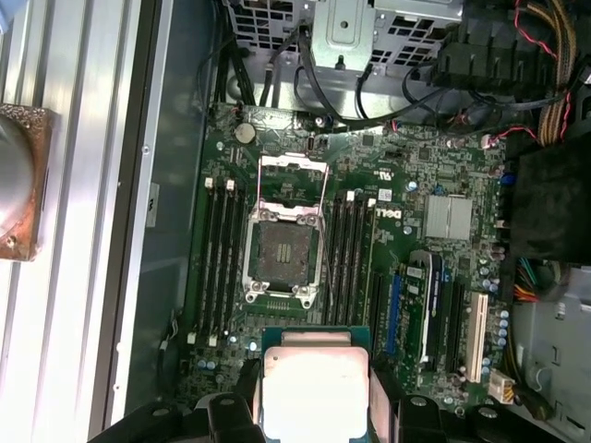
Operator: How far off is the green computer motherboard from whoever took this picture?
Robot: 0.37 metres.
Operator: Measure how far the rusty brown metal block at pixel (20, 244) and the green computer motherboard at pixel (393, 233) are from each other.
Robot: 0.38 metres.
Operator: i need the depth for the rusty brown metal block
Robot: 0.37 metres.
